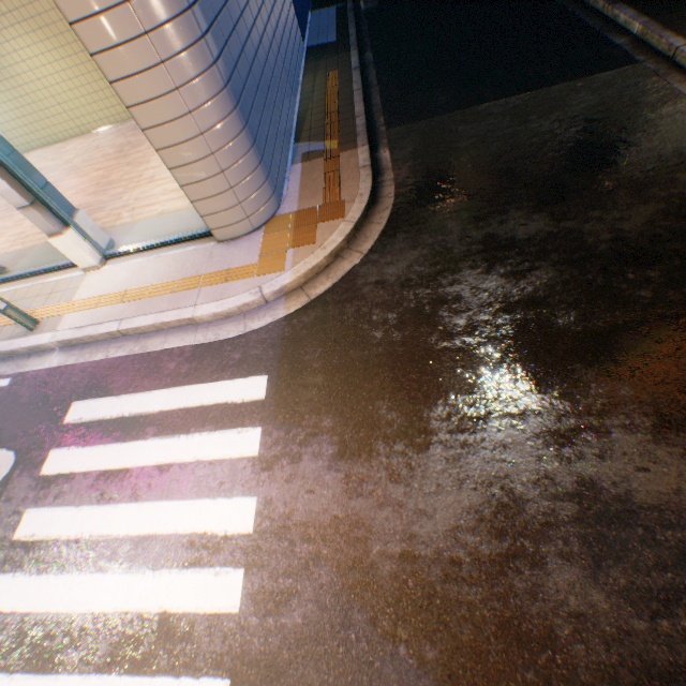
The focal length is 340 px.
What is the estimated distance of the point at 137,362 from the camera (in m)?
5.36

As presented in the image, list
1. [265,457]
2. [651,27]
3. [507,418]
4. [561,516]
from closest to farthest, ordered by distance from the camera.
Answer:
[561,516]
[507,418]
[265,457]
[651,27]

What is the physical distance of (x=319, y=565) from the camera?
3.26m

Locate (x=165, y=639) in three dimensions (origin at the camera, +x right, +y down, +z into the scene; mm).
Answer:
(-1670, 2790, 3229)

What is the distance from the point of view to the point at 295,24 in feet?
33.7

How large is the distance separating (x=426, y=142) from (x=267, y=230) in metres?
3.68

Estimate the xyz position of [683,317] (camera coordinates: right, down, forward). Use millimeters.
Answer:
(3678, -272, 3707)

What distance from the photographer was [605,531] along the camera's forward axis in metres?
2.89

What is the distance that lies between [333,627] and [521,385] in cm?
295

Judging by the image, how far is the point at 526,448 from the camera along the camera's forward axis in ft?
11.1

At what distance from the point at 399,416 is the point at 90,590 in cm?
378

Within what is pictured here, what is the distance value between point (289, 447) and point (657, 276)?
4769 millimetres

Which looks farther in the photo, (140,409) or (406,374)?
(140,409)

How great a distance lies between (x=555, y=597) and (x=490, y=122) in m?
7.50

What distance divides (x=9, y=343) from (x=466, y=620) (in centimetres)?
803

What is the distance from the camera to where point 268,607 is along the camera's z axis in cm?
317

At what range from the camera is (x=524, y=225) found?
4980 millimetres

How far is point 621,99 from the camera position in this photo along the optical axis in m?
6.06

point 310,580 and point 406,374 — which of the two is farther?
point 406,374

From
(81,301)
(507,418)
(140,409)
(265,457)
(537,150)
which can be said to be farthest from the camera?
(81,301)

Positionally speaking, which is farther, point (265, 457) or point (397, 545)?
point (265, 457)

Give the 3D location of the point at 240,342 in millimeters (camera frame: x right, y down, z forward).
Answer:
(-1512, -8, 5066)

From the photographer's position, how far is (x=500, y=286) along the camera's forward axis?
14.8ft
